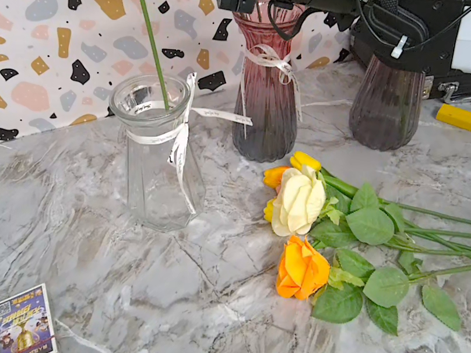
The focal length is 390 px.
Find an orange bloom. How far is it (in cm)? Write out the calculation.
Location: (304, 268)
Opposite edges: (280, 265), (328, 274)
Size in pixels = sqrt((328 - 280)^2 + (274 - 265)^2) = 49 px
Real size: about 5.4 cm
Distance from the camera = focal length * real size / size in pixels = 390 * 5.4 / 49 = 43.0 cm
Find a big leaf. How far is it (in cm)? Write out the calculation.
Location: (339, 304)
Opposite edges: (319, 296), (360, 310)
Size in pixels = sqrt((360 - 319)^2 + (310 - 296)^2) = 43 px
Real size: about 4.7 cm
Distance from the camera = focal length * real size / size in pixels = 390 * 4.7 / 43 = 42.6 cm
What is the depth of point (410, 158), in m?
0.605
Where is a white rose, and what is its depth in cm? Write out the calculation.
Location: (296, 207)
Opposite edges: (287, 235), (311, 167)
Size in pixels = sqrt((311 - 287)^2 + (235 - 167)^2) = 72 px
Real size: about 8.4 cm
Distance from the camera = focal length * real size / size in pixels = 390 * 8.4 / 72 = 45.5 cm
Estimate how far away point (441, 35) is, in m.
0.291
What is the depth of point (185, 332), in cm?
43.5
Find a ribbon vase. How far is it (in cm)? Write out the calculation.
Location: (269, 105)
Opposite edges: (241, 79), (296, 81)
Size in pixels = sqrt((296 - 241)^2 + (81 - 79)^2) = 55 px
Real size: about 7.5 cm
Distance from the camera = focal length * real size / size in pixels = 390 * 7.5 / 55 = 53.2 cm
